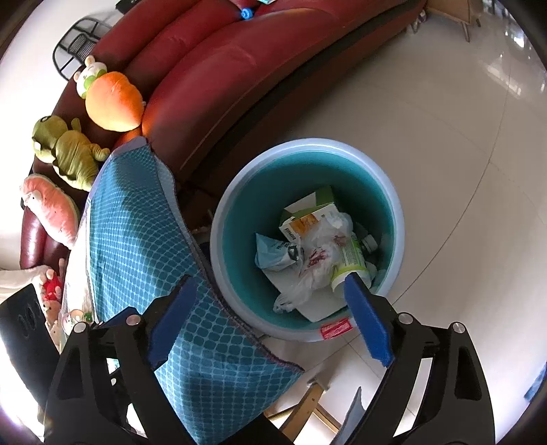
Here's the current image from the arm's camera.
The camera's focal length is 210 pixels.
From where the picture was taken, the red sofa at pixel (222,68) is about 44 centimeters away.
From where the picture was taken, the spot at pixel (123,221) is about 30 centimeters away.
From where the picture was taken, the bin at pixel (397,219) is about 18 centimeters away.
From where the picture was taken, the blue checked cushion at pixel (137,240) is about 26 centimeters away.
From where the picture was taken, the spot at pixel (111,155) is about 47 centimeters away.
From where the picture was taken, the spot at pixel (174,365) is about 18 centimeters away.
